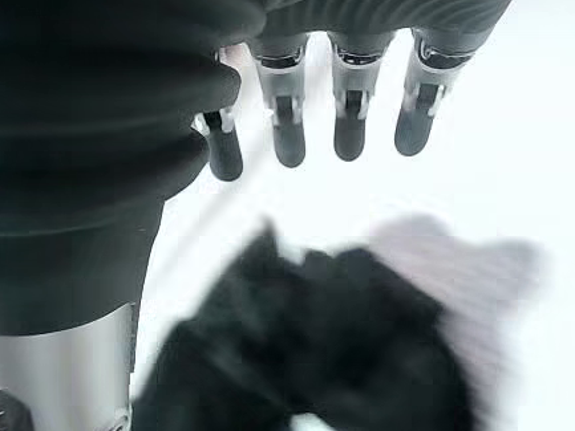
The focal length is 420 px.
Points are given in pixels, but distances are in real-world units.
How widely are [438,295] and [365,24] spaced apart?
20.2cm

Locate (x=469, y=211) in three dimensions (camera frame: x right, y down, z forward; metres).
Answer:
(0.123, -0.003, 0.279)

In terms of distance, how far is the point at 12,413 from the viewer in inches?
2.50

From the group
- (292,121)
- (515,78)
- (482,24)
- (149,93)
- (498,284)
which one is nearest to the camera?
(149,93)

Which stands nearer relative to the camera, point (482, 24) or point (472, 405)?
point (482, 24)

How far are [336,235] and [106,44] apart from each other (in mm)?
343

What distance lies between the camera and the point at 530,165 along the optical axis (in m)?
0.262

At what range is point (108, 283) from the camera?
0.206 ft

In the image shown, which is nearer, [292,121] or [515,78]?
[292,121]

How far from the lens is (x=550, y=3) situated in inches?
13.59

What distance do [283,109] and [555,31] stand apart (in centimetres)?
28.0

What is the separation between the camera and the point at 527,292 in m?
0.217

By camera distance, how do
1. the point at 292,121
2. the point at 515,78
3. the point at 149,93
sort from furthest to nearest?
the point at 515,78, the point at 292,121, the point at 149,93

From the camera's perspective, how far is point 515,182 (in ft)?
0.863

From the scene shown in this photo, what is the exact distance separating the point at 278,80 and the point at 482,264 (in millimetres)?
175

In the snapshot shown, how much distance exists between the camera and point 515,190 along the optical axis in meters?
0.260

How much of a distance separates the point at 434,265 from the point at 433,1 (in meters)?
0.212

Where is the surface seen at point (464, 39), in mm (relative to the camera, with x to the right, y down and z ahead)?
(47, -47, 112)

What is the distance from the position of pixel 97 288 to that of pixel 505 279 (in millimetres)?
228

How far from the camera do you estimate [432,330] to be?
0.250 m

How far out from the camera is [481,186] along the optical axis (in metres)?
0.285

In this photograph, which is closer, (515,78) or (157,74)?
(157,74)

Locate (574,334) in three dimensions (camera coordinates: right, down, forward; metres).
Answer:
(0.136, 0.057, 0.191)
